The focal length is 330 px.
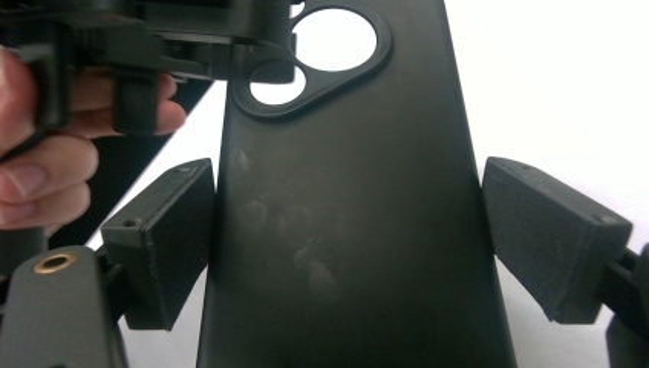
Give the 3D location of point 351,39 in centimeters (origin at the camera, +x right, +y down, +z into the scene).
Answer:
(0.9, -4.7, 10.7)

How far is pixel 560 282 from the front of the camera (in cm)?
6.5

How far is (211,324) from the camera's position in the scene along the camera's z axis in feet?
0.24

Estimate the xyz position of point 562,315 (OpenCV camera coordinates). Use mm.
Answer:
(47, 26, 65)

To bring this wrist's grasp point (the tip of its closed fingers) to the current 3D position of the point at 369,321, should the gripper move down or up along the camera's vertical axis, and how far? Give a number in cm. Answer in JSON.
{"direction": "down", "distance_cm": 2.3}

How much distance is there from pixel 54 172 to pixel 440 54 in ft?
0.46

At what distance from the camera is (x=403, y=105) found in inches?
3.66

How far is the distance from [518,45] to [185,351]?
286mm

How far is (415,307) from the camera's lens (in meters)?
0.07

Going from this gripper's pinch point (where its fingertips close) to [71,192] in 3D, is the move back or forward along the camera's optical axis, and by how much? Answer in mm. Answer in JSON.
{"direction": "forward", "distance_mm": 23}

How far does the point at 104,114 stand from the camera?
0.15 m

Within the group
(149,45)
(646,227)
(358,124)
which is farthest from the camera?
(149,45)

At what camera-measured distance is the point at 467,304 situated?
73 mm

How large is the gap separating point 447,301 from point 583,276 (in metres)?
0.03

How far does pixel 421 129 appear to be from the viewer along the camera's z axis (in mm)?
90

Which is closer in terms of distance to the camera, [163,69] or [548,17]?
[163,69]

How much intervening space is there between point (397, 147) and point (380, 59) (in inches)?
1.15

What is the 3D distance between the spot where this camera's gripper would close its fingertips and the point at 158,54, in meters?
0.11

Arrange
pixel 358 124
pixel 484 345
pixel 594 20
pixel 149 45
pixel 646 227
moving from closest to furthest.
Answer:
pixel 484 345 < pixel 358 124 < pixel 646 227 < pixel 149 45 < pixel 594 20

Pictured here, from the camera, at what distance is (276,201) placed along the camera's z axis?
81 millimetres

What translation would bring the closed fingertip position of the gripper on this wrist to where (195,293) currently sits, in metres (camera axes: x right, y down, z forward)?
(-0.101, 0.072, 0.125)

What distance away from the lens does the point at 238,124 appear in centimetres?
9.1

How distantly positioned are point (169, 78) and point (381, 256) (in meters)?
0.13

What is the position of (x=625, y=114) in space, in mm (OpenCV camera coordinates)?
(135, -31, 148)

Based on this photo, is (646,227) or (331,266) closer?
(331,266)

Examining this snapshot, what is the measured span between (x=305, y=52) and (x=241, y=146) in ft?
0.13
